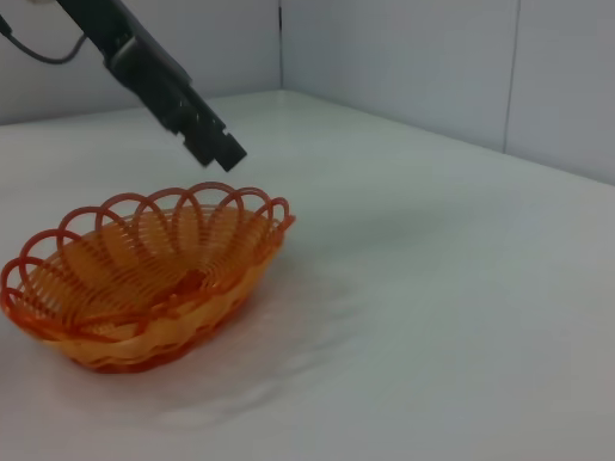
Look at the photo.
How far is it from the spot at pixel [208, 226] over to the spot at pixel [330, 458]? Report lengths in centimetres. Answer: 19.6 centimetres
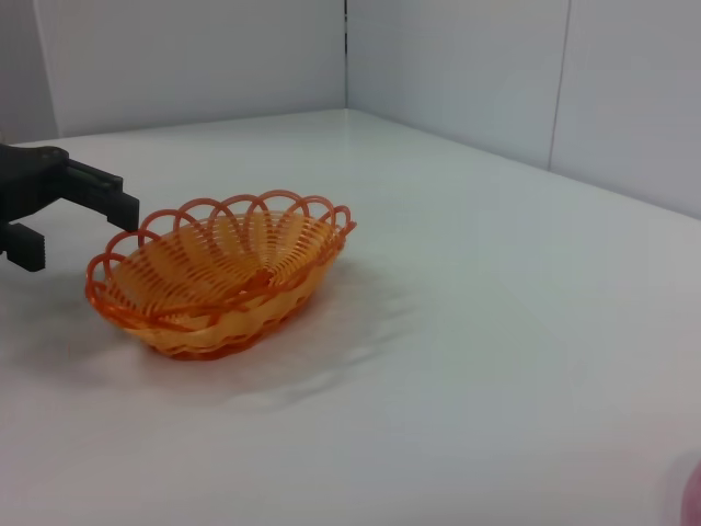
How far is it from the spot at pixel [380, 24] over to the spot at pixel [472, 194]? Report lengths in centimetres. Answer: 40.6 centimetres
